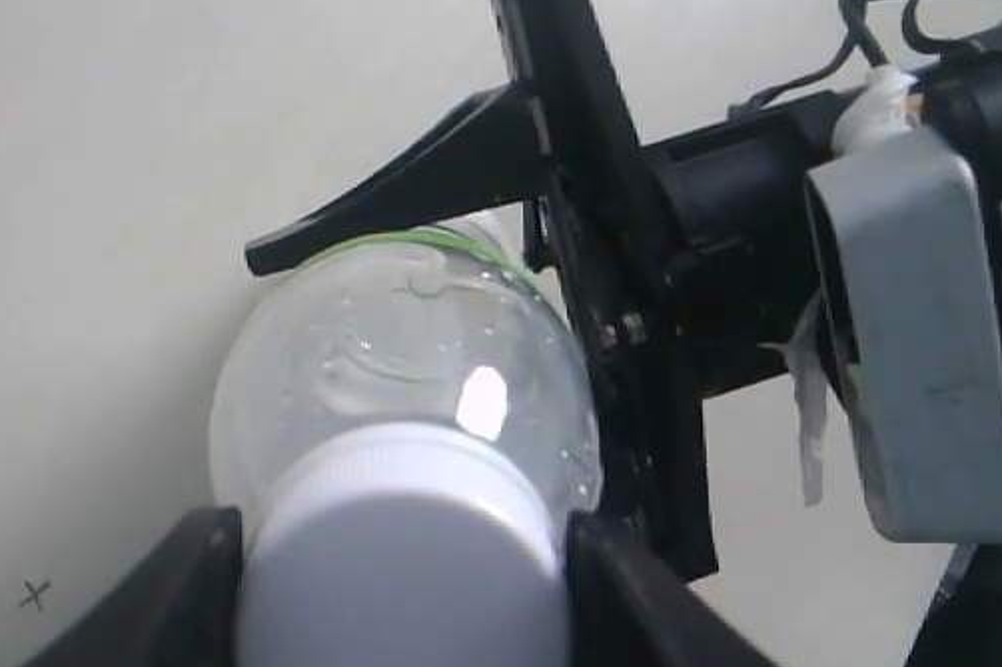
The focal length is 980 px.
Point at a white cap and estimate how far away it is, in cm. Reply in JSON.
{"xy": [442, 662], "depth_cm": 8.2}
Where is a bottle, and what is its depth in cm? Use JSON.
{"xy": [408, 446], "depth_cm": 11.0}
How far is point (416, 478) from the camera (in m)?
0.106
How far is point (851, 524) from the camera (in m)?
0.431
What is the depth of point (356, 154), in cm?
34.8
